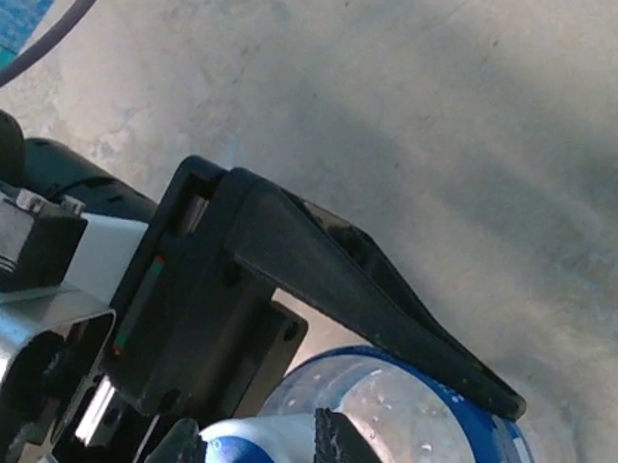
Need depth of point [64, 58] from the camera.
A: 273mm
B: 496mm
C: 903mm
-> B
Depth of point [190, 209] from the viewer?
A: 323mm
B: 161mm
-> B
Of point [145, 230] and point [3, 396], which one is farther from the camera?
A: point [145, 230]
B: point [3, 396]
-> A
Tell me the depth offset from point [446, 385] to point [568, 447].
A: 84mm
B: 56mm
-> A
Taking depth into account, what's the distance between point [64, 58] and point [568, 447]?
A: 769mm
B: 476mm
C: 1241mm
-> B
